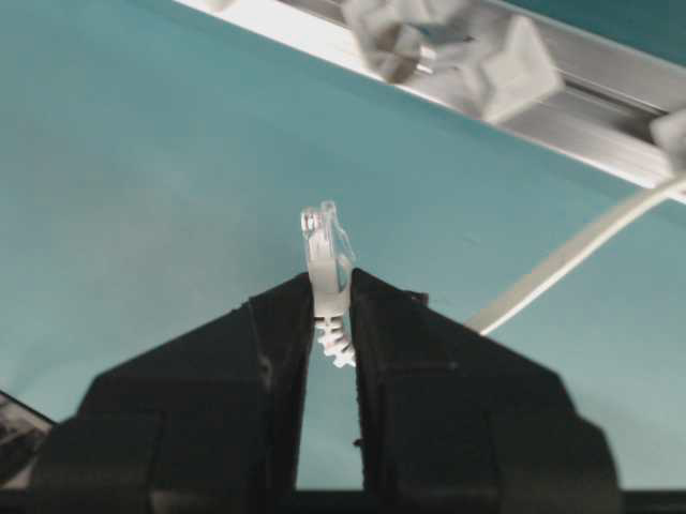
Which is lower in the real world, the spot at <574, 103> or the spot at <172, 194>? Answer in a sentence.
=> It's the spot at <172, 194>.
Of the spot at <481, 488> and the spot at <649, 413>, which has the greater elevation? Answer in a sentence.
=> It's the spot at <481, 488>.
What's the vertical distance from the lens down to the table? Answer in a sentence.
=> The camera is at 218 millimetres.
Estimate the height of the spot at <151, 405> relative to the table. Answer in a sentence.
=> It's 167 millimetres up.
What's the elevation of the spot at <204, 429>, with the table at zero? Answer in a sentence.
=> Its height is 168 millimetres.
